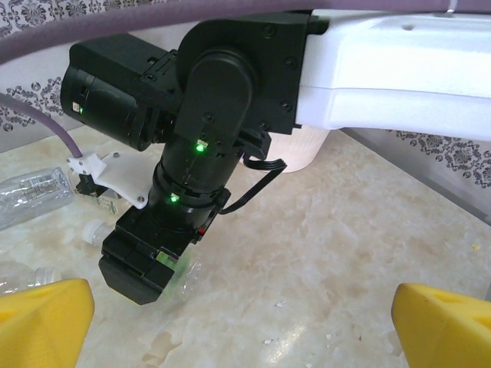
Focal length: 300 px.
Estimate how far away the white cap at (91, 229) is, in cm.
42.0
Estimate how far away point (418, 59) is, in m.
0.14
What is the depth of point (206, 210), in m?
0.25
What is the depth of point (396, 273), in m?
0.47
